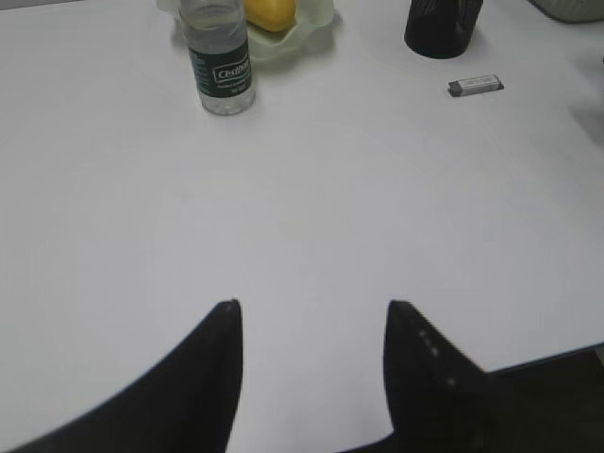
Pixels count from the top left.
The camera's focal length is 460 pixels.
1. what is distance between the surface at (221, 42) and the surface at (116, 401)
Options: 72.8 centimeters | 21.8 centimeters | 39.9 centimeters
39.9 centimeters
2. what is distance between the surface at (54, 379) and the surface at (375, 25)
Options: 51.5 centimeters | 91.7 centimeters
51.5 centimeters
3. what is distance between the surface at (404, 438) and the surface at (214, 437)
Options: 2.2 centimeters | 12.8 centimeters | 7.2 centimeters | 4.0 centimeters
4.0 centimeters
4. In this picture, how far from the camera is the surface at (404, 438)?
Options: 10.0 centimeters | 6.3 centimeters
10.0 centimeters
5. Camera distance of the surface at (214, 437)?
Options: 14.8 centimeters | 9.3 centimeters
9.3 centimeters
